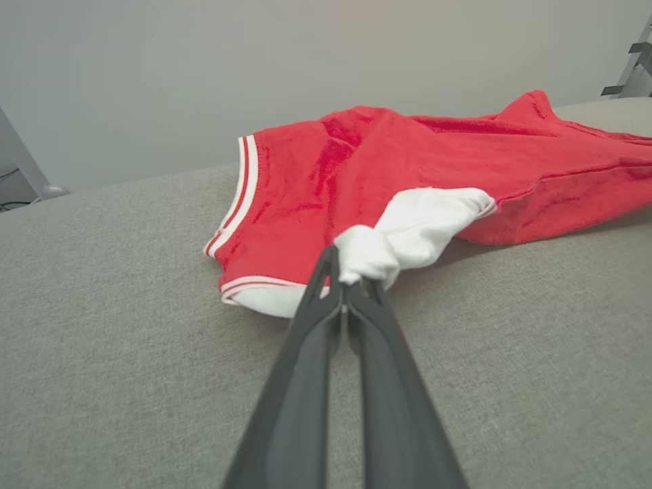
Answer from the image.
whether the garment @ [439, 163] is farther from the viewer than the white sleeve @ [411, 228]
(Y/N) Y.
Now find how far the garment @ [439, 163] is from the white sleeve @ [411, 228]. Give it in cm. 21
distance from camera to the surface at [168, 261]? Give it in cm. 25
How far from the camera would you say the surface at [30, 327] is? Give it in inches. 8
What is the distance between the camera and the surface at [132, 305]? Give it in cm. 22
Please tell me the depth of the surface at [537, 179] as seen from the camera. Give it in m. 0.25
